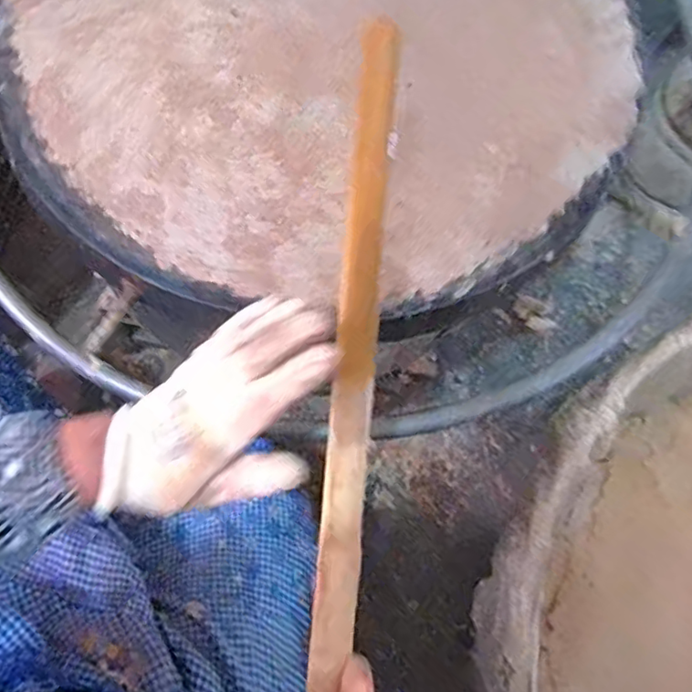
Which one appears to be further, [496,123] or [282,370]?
[496,123]

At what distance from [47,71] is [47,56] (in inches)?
0.76

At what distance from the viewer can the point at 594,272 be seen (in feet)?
3.86

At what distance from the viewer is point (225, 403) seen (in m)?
0.33

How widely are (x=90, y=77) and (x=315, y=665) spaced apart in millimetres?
510

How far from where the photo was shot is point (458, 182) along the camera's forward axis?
53.5 cm

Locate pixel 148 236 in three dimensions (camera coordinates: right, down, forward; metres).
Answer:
(-0.171, -0.094, 0.470)

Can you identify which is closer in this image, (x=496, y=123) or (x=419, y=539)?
(x=496, y=123)

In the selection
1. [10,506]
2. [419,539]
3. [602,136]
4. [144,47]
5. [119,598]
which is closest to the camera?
[10,506]

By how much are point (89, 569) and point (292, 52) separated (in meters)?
0.50

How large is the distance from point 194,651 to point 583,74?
24.52 inches

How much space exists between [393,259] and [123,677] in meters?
0.39

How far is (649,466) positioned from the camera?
726 mm

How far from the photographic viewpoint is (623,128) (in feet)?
1.92

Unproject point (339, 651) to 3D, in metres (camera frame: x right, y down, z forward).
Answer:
(-0.007, 0.166, 0.333)

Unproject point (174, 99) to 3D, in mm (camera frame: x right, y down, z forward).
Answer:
(-161, -231, 509)

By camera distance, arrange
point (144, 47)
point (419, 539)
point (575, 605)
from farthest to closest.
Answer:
1. point (419, 539)
2. point (575, 605)
3. point (144, 47)

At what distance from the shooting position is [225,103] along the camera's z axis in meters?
0.52

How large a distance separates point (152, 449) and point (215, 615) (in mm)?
218

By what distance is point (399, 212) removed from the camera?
518 millimetres

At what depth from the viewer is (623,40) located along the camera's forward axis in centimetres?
60.9

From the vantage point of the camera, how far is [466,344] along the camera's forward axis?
1.08m
